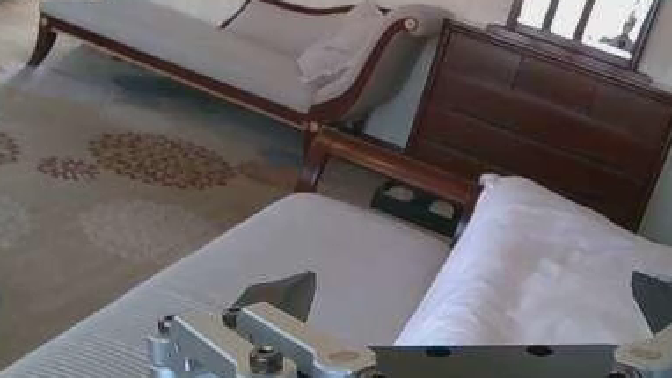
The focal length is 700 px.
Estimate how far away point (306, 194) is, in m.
1.754
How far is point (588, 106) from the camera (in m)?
3.144
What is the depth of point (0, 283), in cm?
172.8
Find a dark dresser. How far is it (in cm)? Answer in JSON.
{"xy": [514, 104], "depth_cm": 320.8}
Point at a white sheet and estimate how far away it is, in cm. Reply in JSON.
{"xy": [537, 268], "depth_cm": 127.8}
